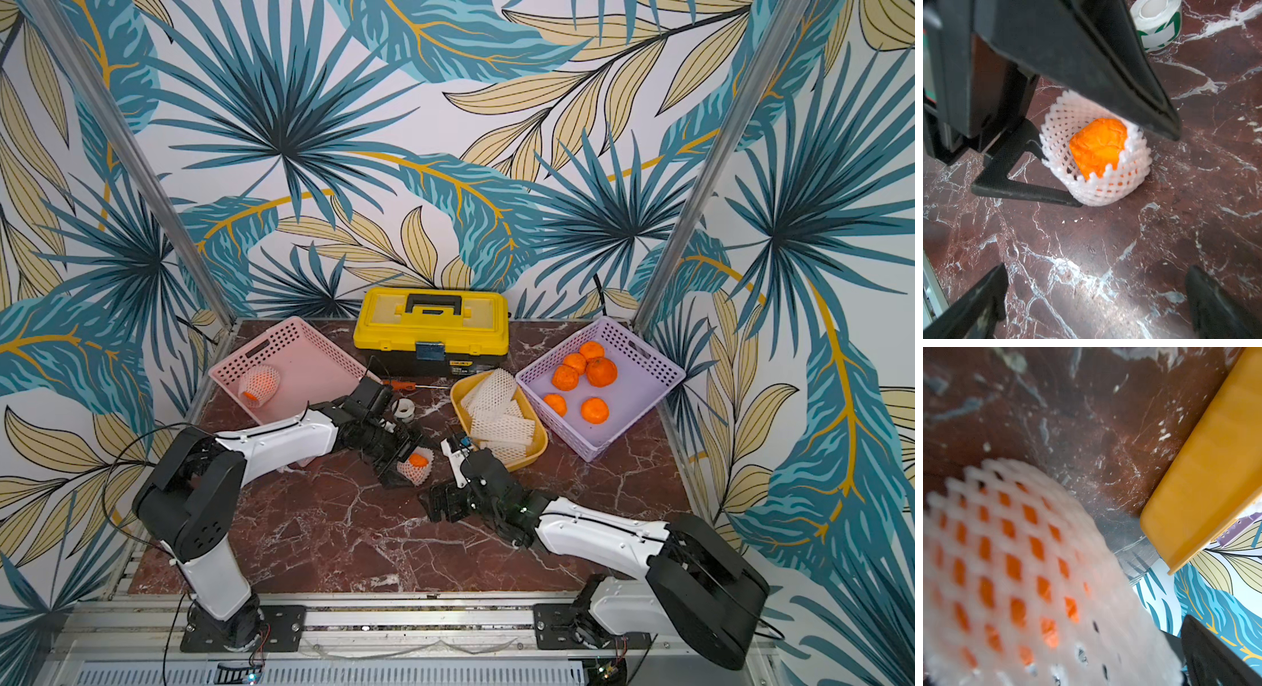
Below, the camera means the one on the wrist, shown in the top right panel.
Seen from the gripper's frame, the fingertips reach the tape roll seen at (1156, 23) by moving 6 centimetres to the right, 12 centimetres up and 17 centimetres forward.
